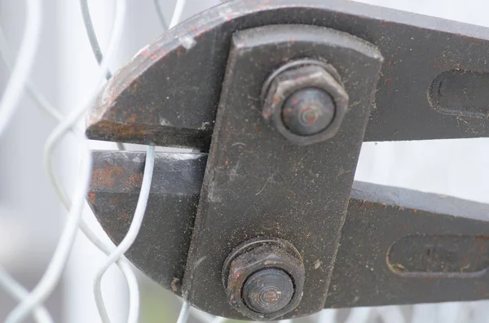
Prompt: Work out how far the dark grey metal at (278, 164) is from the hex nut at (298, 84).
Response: 2.3 cm

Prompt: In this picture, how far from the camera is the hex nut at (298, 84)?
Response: 18.8 cm

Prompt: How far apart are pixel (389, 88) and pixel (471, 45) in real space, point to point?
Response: 2.2 cm

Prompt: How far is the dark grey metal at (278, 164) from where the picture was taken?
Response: 20.3 cm

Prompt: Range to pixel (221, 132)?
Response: 19.8 cm

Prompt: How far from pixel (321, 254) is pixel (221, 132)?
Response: 4.4 cm

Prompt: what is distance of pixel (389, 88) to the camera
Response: 20.9 cm

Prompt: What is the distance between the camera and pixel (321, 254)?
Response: 21.8 cm

